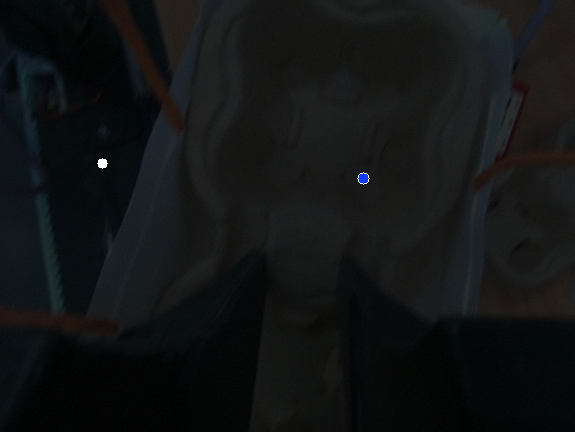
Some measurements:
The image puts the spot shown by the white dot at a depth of 16.5 in.
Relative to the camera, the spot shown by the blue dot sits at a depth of 7.0 in.
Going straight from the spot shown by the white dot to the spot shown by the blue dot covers 13.2 in.
